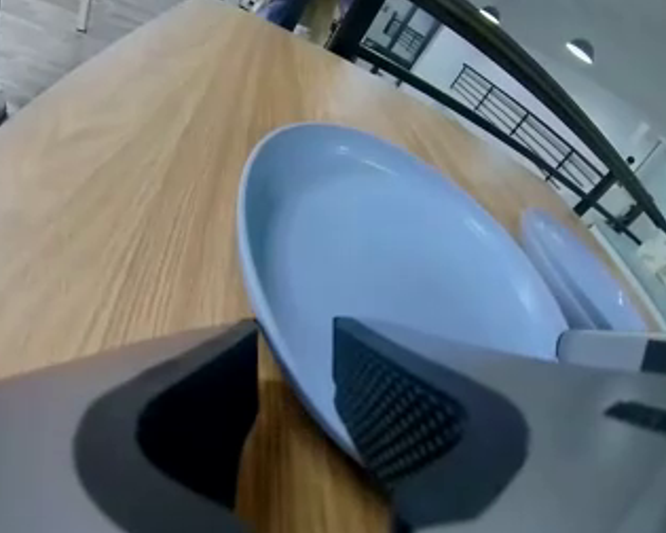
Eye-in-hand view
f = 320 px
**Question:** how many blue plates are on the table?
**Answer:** two

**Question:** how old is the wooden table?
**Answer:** i can't tell the table's age from the photo.

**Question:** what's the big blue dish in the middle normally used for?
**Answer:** serving or eating food

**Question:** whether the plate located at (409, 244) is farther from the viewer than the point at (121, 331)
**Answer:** Yes

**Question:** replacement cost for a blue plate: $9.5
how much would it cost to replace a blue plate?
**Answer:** it would cost $9.5 to replace a blue plate.

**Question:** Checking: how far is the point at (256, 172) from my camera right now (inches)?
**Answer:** 5.8 inches

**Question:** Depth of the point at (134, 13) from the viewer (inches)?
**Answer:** 65.1 inches

